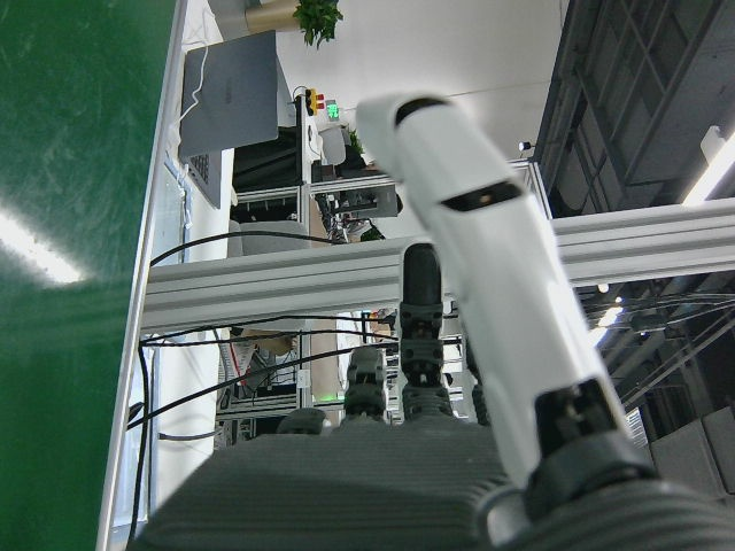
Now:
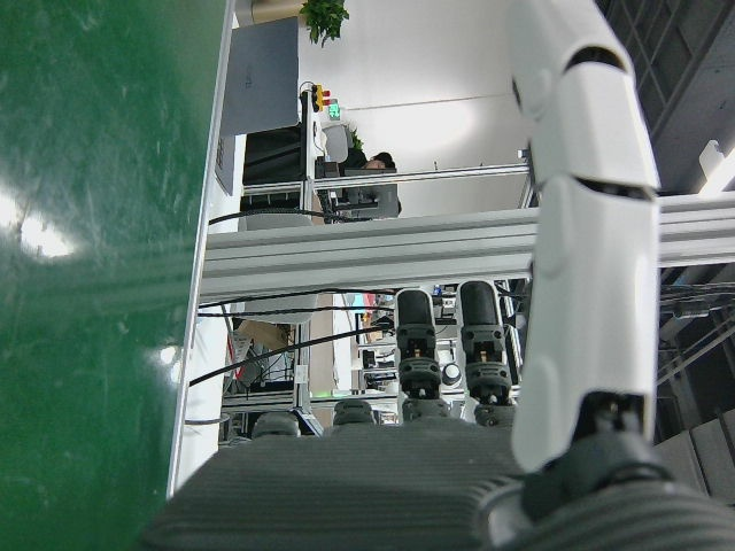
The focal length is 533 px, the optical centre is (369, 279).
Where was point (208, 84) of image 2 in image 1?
[149, 126]
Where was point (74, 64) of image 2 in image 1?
out of view
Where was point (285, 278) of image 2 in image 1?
[243, 307]
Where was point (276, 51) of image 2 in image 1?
[255, 65]
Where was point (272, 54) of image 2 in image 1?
[252, 68]
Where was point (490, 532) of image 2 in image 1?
on the gripper
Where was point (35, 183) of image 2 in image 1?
out of view
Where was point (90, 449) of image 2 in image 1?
out of view
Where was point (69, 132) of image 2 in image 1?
out of view
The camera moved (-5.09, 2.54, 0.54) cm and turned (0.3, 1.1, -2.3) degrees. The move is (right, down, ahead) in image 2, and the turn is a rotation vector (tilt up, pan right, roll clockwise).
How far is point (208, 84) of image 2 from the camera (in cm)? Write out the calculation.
Match in image 1: (149, 126)
Lens distortion: small
Without the rotation = (149, 126) rotated by (-0.3, -1.1, 2.3) degrees = (144, 119)
Disparity in x = 144 - 208 = -64 px
Pixels from centre = 144 - 369 = -225 px
Depth = (focal length * move right - pixels from centre * move ahead) / disparity = (533 * (-5.09) - (-225) * 0.54) / (-64) = (-2712.97 - (-121.5)) / (-64) = -2591.47 / (-64) = 40.5 cm
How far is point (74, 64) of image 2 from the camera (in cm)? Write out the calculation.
Match in image 1: out of view, so can't triangulate
Depth: about 21.6 cm
